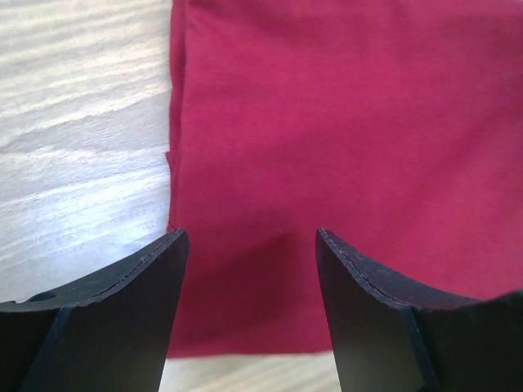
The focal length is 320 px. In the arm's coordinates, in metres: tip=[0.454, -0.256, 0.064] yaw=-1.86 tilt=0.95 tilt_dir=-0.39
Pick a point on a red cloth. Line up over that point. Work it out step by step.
Red cloth: at (360, 118)
Going straight down, the gripper lands at: (245, 232)
Gap right in the picture ≈ 0.070 m
Gap up in the picture ≈ 0.068 m
Picture right, in the arm's axes = (cos(yaw), sin(yaw)) = (cos(-1.86), sin(-1.86)) = (-0.285, -0.958)
Picture up, in the arm's axes = (-sin(yaw), cos(yaw)) = (0.958, -0.285)
Move = gap right × picture right + gap up × picture up = 0.070 × (-0.285, -0.958) + 0.068 × (0.958, -0.285) = (0.045, -0.086) m
Goal = tip + move = (0.454, -0.256) + (0.045, -0.086) = (0.499, -0.342) m
Distance to move = √(0.045² + (-0.086)²) = 0.097 m
Lined up already (within 0.02 m)? 0.097 ≥ 0.02, so no
